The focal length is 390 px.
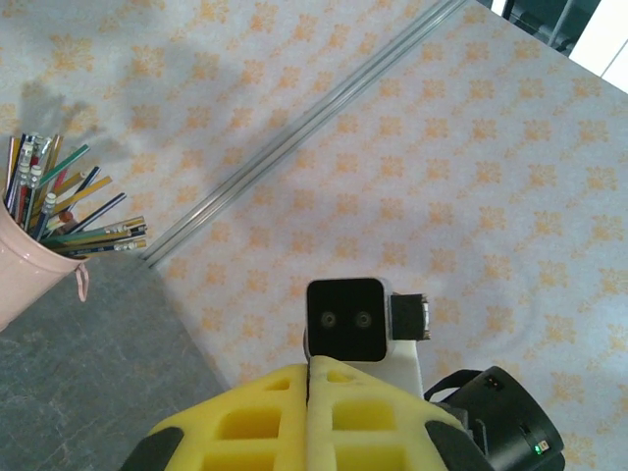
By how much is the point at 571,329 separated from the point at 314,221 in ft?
1.64

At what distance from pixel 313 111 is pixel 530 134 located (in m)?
0.44

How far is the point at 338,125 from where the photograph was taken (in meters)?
0.85

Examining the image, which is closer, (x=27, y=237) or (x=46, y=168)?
(x=27, y=237)

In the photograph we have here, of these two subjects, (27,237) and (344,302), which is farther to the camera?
(27,237)

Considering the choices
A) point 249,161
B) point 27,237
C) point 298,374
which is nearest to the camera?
point 298,374

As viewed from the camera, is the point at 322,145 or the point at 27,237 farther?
the point at 322,145

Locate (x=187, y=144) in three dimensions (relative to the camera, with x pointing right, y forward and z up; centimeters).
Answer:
(-22.0, 69.9, 16.7)

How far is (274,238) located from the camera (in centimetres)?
81.5

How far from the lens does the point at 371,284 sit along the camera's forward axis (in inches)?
7.55

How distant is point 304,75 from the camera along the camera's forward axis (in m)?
0.76

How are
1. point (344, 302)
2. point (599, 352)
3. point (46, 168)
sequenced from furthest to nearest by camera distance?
point (599, 352), point (46, 168), point (344, 302)

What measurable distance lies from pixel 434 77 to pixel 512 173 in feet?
0.89

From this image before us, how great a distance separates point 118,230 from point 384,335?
11.22 inches

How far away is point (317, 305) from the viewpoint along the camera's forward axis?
198 mm

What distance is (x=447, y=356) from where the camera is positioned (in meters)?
0.68

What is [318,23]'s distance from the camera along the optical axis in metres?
0.68

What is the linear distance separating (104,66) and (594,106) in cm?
85.9

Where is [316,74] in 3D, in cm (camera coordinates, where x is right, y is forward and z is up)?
(1.5, 77.7, 32.8)

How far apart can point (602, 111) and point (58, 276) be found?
93.0 centimetres

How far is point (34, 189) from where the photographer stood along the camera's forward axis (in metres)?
0.31

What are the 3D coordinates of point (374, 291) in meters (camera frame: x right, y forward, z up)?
(0.032, 0.190, -0.027)

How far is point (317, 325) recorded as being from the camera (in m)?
0.20
